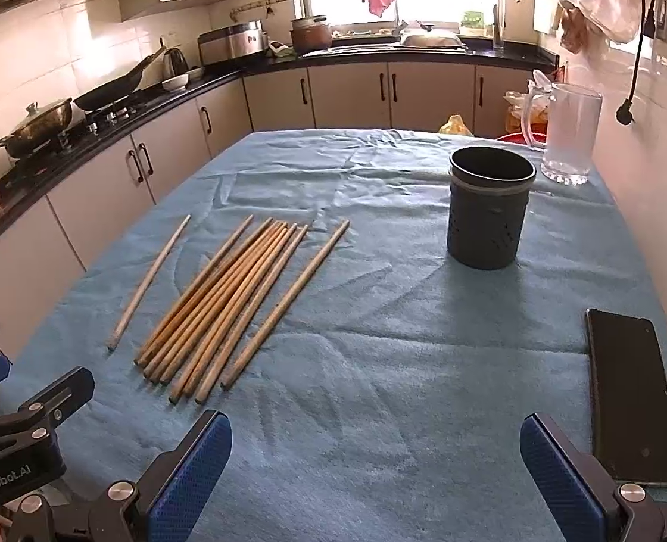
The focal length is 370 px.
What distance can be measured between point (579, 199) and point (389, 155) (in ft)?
1.004

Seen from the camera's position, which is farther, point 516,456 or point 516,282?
point 516,282

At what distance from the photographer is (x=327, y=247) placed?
1.265ft

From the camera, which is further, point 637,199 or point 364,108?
point 364,108

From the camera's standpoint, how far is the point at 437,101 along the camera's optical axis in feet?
4.617

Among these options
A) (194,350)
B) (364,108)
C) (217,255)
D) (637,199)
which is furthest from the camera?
(364,108)

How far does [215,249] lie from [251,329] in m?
0.145

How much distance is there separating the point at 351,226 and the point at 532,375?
25.7cm

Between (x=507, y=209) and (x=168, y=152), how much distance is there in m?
1.338

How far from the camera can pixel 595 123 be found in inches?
15.79

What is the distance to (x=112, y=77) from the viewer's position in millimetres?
1407

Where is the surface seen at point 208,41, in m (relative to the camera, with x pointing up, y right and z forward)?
(1.151, -0.652, 1.494)

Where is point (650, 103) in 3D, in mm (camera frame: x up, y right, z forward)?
(338, 563, 429)

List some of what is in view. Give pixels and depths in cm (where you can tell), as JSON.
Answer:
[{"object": "clear glass jug", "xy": [567, 133]}, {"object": "black phone", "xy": [629, 396], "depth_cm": 19.4}]

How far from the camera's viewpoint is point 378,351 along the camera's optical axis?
10.93 inches

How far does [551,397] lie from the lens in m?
0.219

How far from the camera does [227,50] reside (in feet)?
4.923

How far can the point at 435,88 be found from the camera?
4.513ft
